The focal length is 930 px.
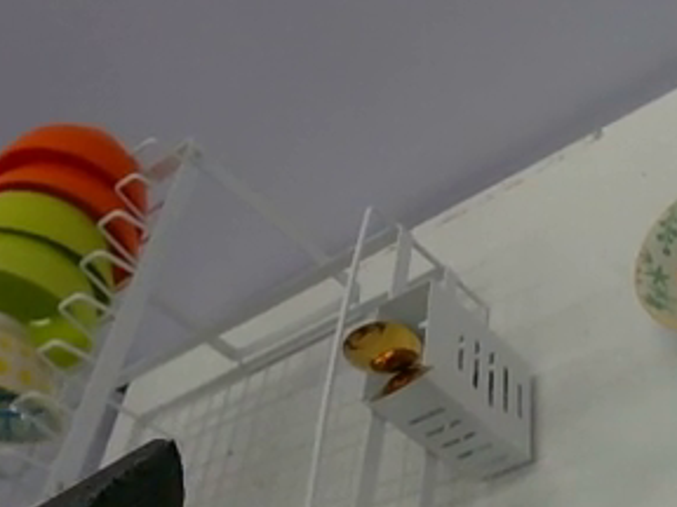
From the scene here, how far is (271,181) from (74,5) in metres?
0.230

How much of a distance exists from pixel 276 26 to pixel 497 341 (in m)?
0.338

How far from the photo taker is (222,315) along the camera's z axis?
1.072 metres

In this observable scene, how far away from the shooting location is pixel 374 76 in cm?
80.8

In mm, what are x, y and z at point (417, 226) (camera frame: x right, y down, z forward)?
(80, -26, 925)

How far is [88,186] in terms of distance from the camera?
63.0cm

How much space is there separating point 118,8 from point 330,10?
0.176 meters

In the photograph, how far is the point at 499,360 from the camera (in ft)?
1.997

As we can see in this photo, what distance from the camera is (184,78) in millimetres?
841

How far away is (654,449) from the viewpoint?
0.532 m

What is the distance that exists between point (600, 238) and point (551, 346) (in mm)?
97

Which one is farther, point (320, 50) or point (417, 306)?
point (320, 50)

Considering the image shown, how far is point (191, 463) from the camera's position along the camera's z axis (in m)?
0.914

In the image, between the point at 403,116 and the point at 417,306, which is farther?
the point at 403,116

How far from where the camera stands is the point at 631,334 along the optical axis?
1.983ft

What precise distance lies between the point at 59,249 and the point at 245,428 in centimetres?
34.6

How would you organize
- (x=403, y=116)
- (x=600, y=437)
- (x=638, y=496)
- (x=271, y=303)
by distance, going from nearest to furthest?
(x=638, y=496) < (x=600, y=437) < (x=271, y=303) < (x=403, y=116)

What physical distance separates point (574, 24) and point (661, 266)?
0.870 ft

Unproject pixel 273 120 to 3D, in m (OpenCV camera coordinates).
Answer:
(-0.056, -0.119, 0.859)

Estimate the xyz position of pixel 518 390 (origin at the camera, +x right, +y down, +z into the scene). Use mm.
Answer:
(121, 93, 611)

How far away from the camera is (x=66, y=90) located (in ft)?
2.854

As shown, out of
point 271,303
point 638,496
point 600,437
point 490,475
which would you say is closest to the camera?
point 638,496

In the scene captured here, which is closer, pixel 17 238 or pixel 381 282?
pixel 17 238
